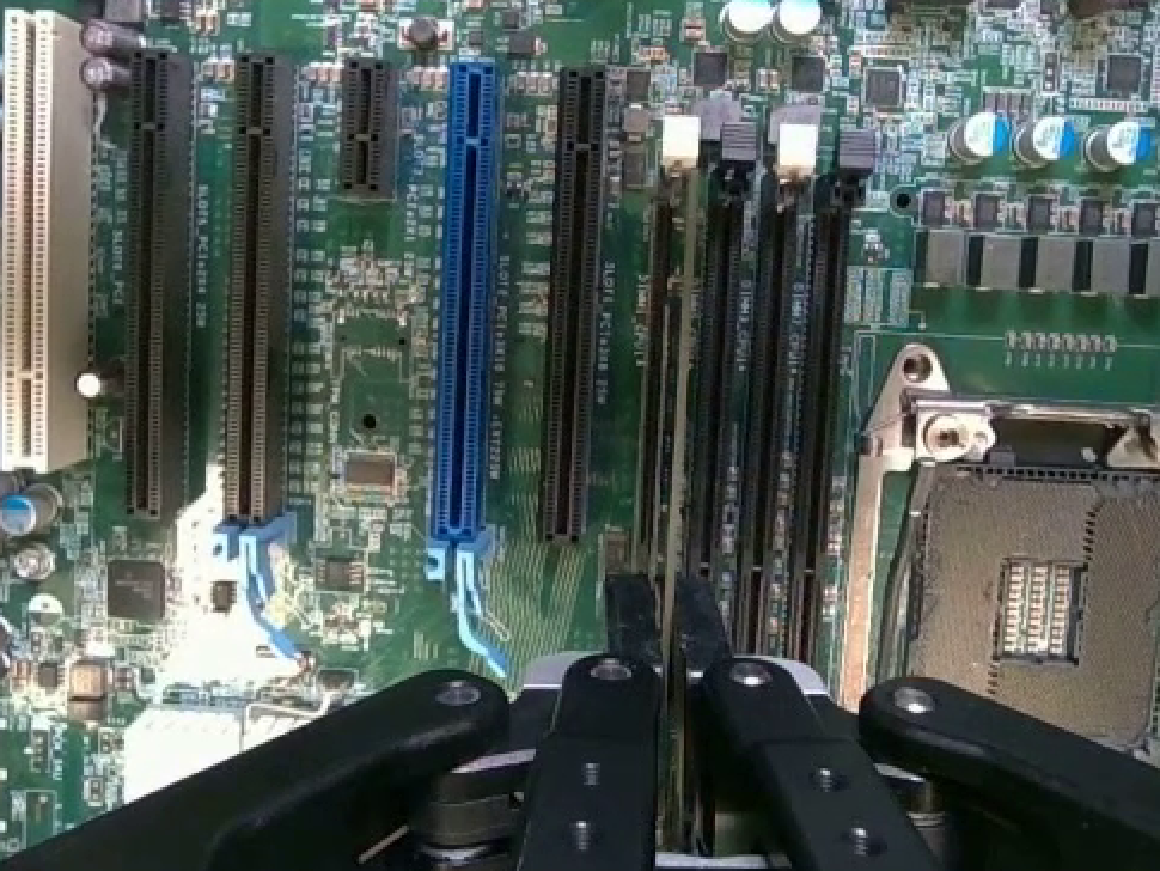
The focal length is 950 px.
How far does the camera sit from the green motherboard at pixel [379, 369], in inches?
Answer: 7.4 in.
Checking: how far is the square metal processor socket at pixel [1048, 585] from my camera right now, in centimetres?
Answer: 18.5 cm.
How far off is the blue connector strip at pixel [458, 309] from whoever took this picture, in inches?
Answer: 7.0 in.
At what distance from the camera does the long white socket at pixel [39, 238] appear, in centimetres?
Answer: 17.2 cm.
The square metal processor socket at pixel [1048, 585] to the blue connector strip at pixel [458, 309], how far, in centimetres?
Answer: 12.8 cm.
